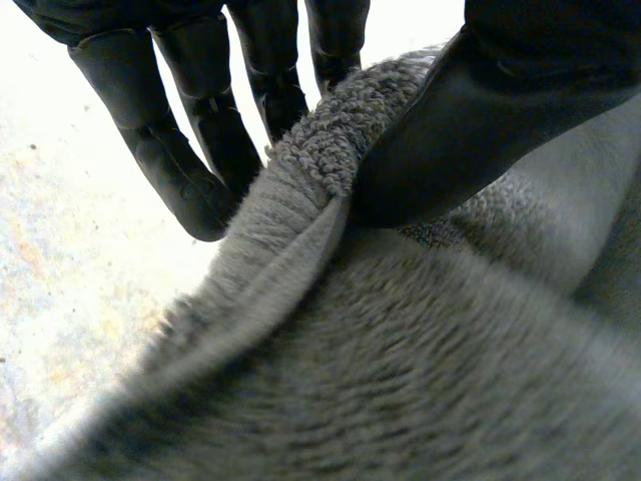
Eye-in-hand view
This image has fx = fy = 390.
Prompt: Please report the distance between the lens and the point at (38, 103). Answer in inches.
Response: 24.6 inches

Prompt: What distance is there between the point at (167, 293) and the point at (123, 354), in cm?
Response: 10.9 centimetres

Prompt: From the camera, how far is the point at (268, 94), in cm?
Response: 49.8 centimetres

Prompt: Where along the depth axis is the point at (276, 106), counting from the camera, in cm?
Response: 50.0 centimetres

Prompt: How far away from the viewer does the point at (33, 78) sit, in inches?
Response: 24.8 inches

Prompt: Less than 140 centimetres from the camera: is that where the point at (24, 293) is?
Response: yes

